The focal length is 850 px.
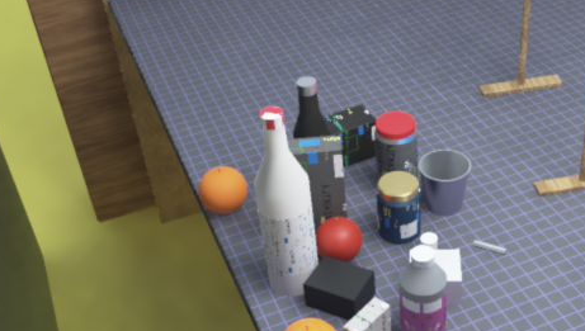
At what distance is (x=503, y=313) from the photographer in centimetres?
118.4

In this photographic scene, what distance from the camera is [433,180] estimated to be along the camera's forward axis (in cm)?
131.2

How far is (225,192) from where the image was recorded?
1.379m

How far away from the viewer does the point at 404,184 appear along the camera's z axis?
127.7 centimetres

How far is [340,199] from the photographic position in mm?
1297

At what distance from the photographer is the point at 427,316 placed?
111.1 centimetres

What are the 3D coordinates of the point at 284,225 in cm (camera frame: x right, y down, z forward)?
(-1.0, 8.2, 117.3)

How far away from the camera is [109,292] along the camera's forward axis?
7.773 ft

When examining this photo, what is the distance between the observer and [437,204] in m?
1.348

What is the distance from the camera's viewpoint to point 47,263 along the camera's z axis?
2.493 metres
